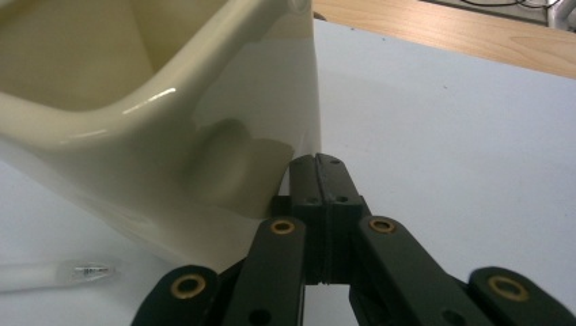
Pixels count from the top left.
> At what distance from the camera does the surface at column 540, row 209 appear? (Unit: cm)
15.7 centimetres
> Length of the straight line joining the surface at column 444, row 114 and the surface at column 393, row 42? (Unit: cm)
7.6 centimetres
> What's the difference between how far the surface at column 444, row 114 is and how far the surface at column 27, row 227 is from the camera? (Unit: cm)
3.6 centimetres
> I need to know: is the surface at column 374, row 114 nearer the camera than the surface at column 393, row 42 is? (yes/no)
yes
> How far is the surface at column 409, row 137 away from the surface at column 330, row 137? (Unit: cm)
4.9 centimetres
> Tell me the distance from the viewpoint to the surface at column 409, row 137. (Unit: cm)
18.2 centimetres
> How far does the camera sit from the surface at column 330, row 137? (Unit: cm)
18.3 centimetres
> Estimate, in the real 3D scene, the distance from the surface at column 27, row 227 to the surface at column 540, row 209. (Unit: cm)
27.3 centimetres
